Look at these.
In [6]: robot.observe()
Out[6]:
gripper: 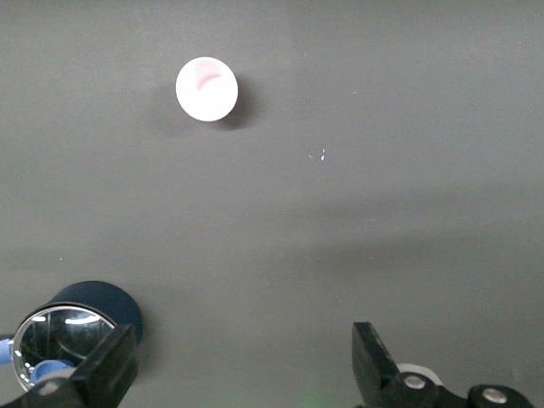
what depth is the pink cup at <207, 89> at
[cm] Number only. 50.3
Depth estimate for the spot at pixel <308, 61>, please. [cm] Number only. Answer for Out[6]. 53.0
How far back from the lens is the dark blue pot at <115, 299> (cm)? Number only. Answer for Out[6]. 57.9
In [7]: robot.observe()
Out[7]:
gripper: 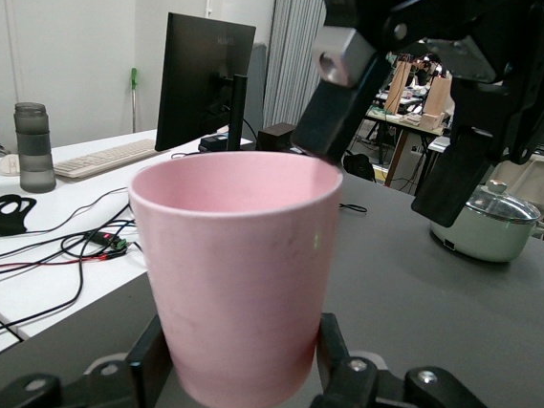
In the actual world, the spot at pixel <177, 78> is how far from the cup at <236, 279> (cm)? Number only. 86.7
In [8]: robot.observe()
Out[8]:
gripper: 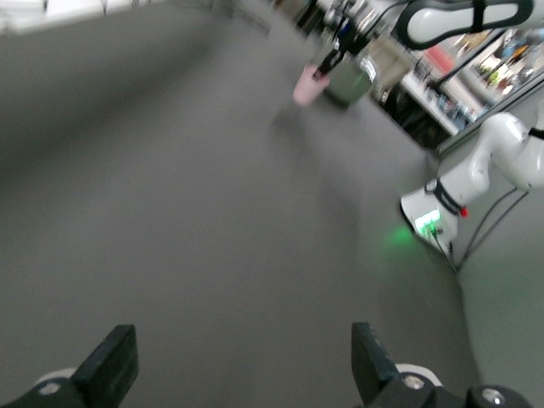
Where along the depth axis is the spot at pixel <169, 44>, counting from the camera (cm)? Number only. 87.6
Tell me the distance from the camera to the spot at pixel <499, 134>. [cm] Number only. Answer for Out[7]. 20.0
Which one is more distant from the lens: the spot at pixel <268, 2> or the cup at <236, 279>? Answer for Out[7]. spot at pixel <268, 2>
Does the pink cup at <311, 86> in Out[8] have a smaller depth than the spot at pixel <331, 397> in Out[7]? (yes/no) No
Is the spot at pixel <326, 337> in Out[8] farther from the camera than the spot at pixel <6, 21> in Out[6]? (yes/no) Yes
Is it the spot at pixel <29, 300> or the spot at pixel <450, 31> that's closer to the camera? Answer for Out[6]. spot at pixel <450, 31>
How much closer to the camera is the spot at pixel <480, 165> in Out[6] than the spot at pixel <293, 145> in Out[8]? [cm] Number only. 40.0
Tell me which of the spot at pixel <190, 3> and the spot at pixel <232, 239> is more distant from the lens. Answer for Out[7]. spot at pixel <190, 3>
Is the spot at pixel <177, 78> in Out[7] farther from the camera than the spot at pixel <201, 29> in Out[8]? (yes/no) No
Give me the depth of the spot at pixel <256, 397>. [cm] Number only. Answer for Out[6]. 66.2
